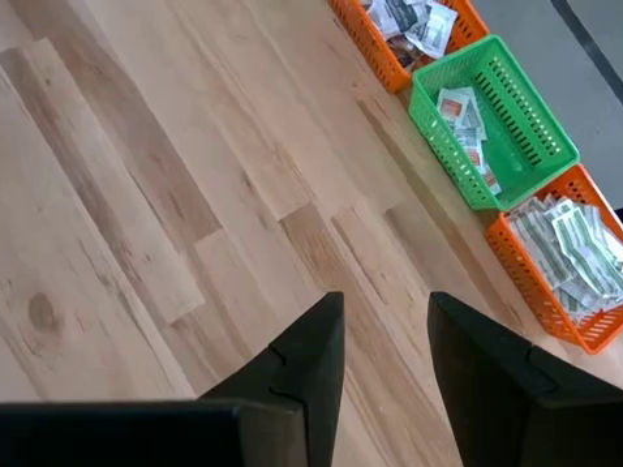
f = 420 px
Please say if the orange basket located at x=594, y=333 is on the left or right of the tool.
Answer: The orange basket located at x=594, y=333? right.
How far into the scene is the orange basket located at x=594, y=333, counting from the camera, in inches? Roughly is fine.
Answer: Around 15in.
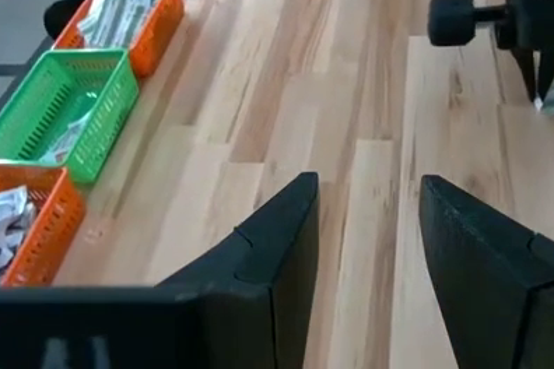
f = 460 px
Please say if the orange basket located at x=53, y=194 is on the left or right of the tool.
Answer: The orange basket located at x=53, y=194? left.
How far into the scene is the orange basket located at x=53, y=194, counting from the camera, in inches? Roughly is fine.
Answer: Around 15in.
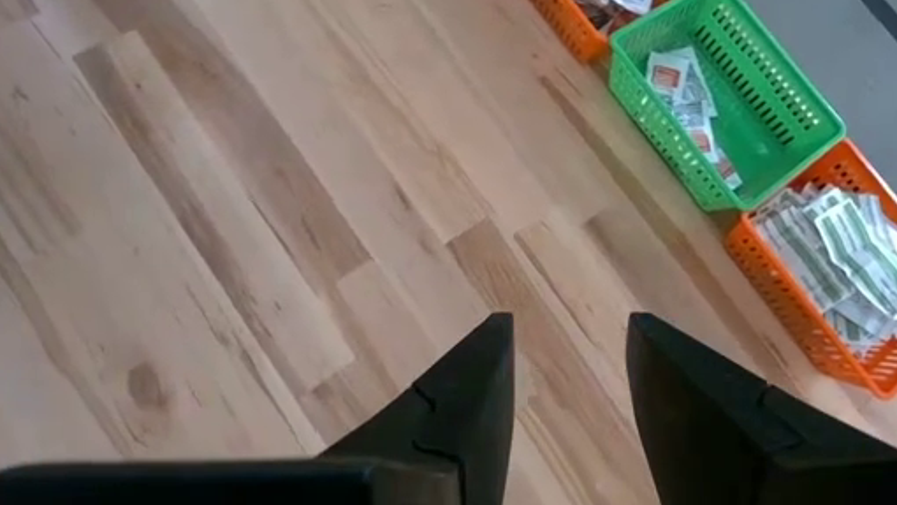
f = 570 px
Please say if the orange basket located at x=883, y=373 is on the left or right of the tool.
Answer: The orange basket located at x=883, y=373? right.
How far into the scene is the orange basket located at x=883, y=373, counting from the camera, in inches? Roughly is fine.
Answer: Around 15in.
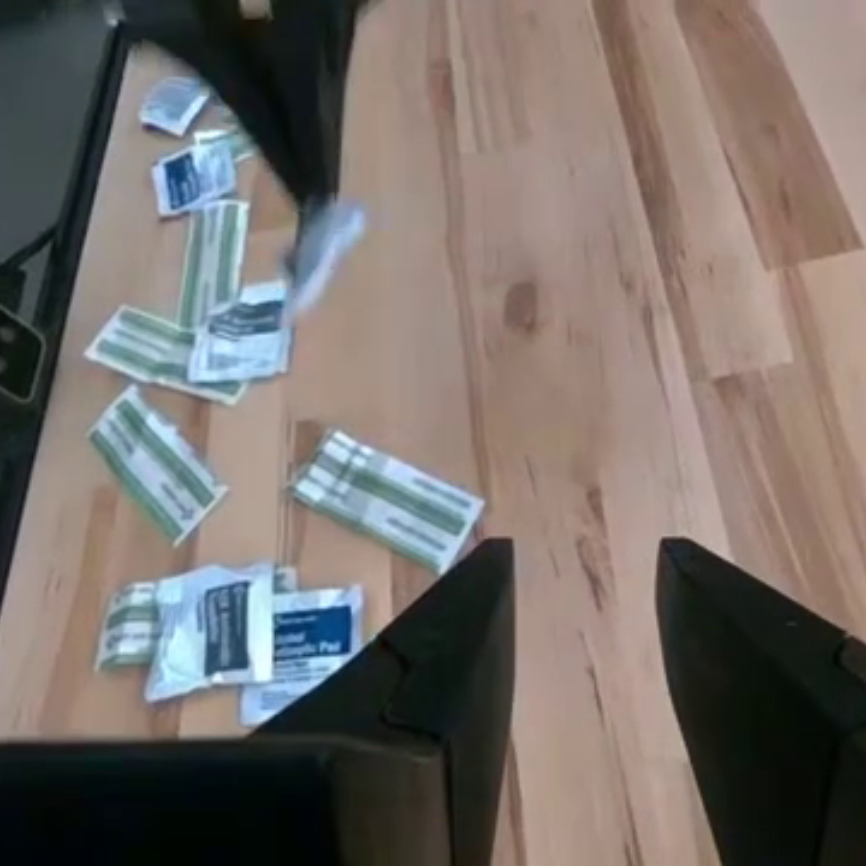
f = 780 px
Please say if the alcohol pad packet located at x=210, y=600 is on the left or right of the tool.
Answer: The alcohol pad packet located at x=210, y=600? left.
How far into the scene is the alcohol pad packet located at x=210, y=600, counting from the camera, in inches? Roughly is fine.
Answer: Around 12in.
